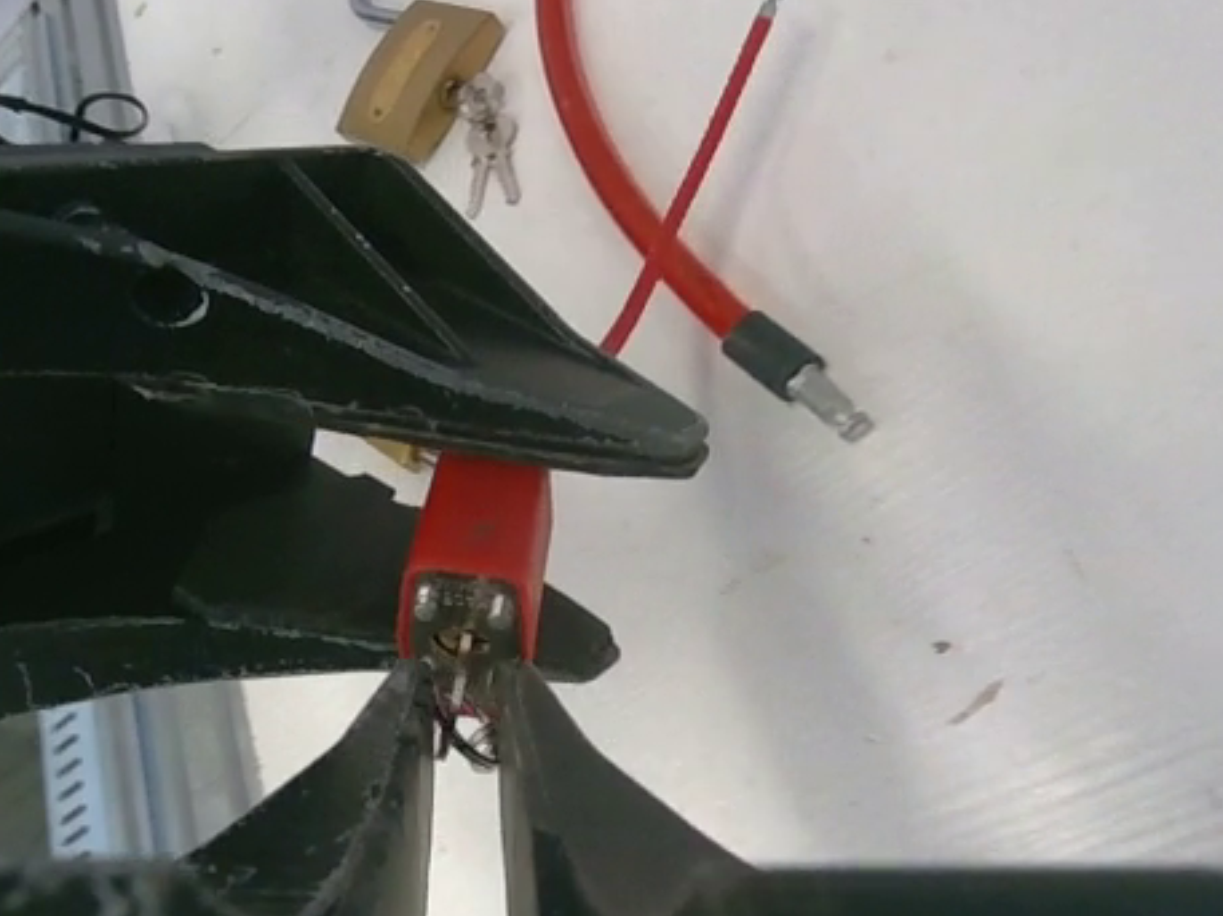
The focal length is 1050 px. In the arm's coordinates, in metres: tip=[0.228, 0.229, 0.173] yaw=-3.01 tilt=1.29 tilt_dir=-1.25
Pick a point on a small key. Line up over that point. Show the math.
Small key: at (461, 684)
Spot straight below the gripper: (809, 799)
Gap right in the image ≈ -0.002 m
Gap up in the image ≈ 0.000 m
Image right, in the arm's axes = (cos(yaw), sin(yaw)) = (cos(-3.01), sin(-3.01)) = (-0.991, -0.131)
Image up, in the arm's axes = (-sin(yaw), cos(yaw)) = (0.131, -0.991)
Move = gap right * image right + gap up * image up = -0.002 * (-0.991, -0.131) + 0.000 * (0.131, -0.991) = (0.002, 0.000) m
Target = tip + move = (0.228, 0.229) + (0.002, 0.000) = (0.230, 0.229) m
Length of the move = sqrt(0.002^2 + 0.000^2) = 0.002 m
Lined up before the move (within 0.02 m)? 0.002 < 0.02, so yes
